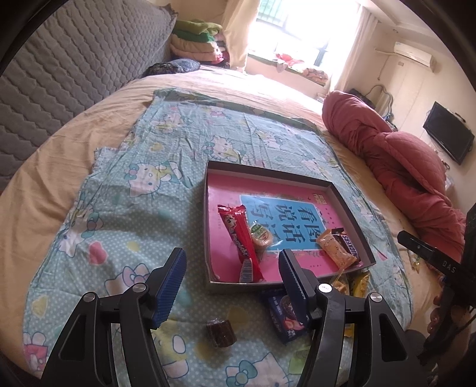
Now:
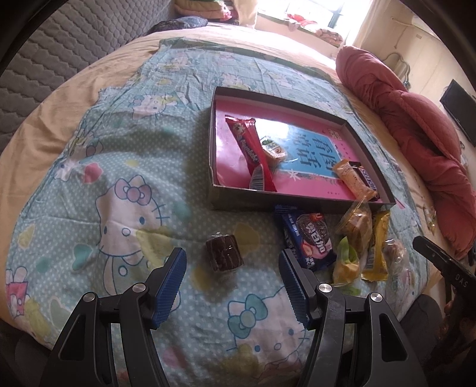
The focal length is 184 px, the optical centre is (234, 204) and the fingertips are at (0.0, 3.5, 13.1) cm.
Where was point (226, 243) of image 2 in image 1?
[222, 328]
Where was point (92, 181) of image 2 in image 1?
[99, 263]
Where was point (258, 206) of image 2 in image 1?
[247, 291]
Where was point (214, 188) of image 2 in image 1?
[210, 283]
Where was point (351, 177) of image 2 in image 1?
[332, 247]
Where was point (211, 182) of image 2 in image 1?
[207, 277]
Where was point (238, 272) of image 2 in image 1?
[232, 344]
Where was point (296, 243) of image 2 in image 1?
[279, 320]
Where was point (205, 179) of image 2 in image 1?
[200, 265]
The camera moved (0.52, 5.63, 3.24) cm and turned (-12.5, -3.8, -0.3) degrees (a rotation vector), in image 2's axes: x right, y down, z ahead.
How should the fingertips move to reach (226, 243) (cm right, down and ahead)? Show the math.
Same point in image 1: (222, 328)
Lens distortion: too large to triangulate
Estimated depth ≈ 14.5 cm
Right of the camera = (x − centre x) × depth ÷ focal length = (226 − 234) × 14.5 ÷ 184 = -0.6 cm
Down from the camera = (y − centre y) × depth ÷ focal length = (243 − 204) × 14.5 ÷ 184 = 3.1 cm
From the fingertips = (right, down, depth) − fingertips = (-0.6, 3.1, 14.5) − (0.0, 3.5, 13.1) = (-0.6, -0.4, 1.4) cm
Between the fingers? maybe
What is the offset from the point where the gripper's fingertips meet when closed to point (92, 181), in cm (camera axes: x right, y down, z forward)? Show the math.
Same point in image 1: (99, 263)
Lens distortion: too large to triangulate
Estimated depth ≈ 15.7 cm
Right of the camera ≈ -15.6 cm
Down from the camera ≈ -2.5 cm
From the fingertips = (right, down, depth) − fingertips = (-15.6, -2.5, 15.7) − (0.0, 3.5, 13.1) = (-15.6, -6.0, 2.6) cm
Between the fingers? no
